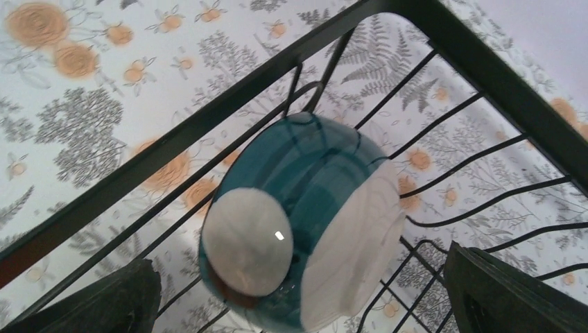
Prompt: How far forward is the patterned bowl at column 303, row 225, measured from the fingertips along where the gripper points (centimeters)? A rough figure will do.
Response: 2 cm

